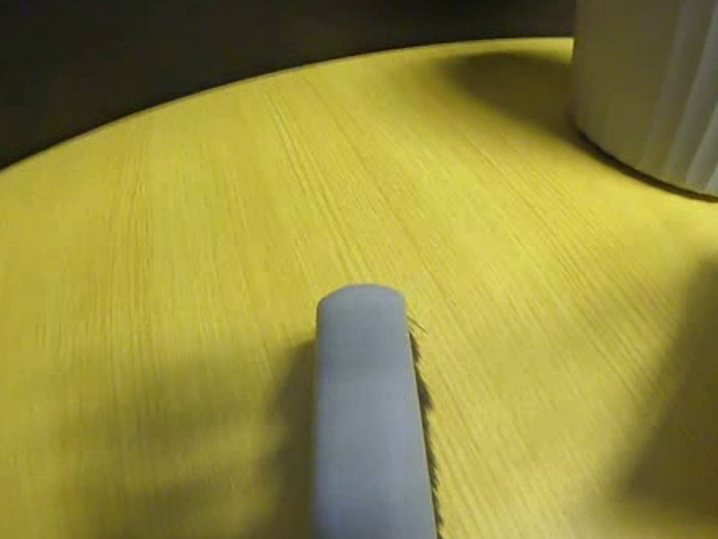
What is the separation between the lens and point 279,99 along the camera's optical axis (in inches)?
15.50

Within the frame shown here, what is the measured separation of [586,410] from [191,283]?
0.198m

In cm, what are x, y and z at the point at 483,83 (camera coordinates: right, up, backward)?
(9.7, 17.6, -38.7)

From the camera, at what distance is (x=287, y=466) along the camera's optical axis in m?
0.177

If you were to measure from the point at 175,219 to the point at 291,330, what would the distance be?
12.6 centimetres

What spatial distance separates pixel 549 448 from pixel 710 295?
5.29 inches

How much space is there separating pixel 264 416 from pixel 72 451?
0.307 feet

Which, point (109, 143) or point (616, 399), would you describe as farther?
point (109, 143)

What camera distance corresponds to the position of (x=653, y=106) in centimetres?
25.2

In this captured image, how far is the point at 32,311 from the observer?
25.7 centimetres

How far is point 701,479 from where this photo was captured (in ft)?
0.494

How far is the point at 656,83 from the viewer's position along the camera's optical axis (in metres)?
0.240

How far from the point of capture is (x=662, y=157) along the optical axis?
26.8cm

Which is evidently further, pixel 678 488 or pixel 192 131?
pixel 192 131

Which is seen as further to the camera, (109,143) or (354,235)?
(109,143)

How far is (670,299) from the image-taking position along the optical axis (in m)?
0.217

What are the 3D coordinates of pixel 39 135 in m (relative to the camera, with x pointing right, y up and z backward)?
(-0.279, 0.152, -0.380)

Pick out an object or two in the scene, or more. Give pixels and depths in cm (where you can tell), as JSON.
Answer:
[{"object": "desktop", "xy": [122, 314], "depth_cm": 24.5}, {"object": "broom", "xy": [366, 426]}]
